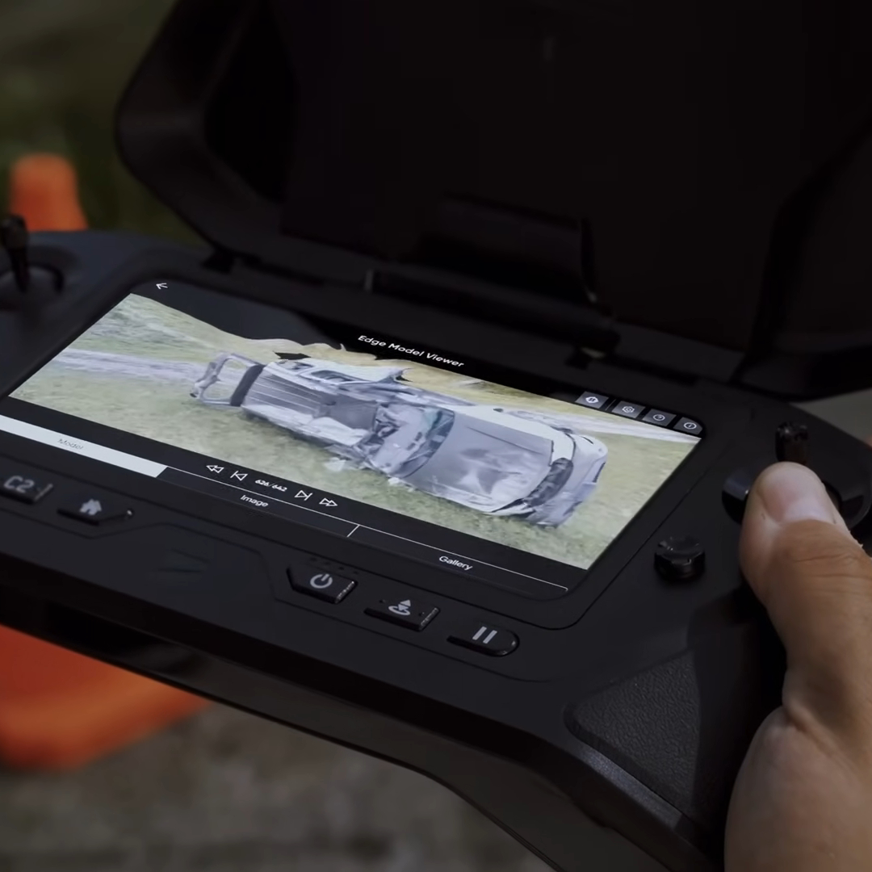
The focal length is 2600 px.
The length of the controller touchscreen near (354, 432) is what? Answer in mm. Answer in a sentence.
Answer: A ruler laid along the controller touchscreen near (354, 432) would read about 144 mm.
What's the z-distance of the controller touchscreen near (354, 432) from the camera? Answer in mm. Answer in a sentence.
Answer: The distance from the camera to the controller touchscreen near (354, 432) comes out to 594 mm.
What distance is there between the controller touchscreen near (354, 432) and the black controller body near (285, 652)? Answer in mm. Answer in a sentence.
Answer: distance from the controller touchscreen near (354, 432) to the black controller body near (285, 652) is roughly 67 mm
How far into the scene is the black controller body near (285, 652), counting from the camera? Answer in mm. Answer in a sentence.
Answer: Relative to the camera, the black controller body near (285, 652) sits at a depth of 549 mm.
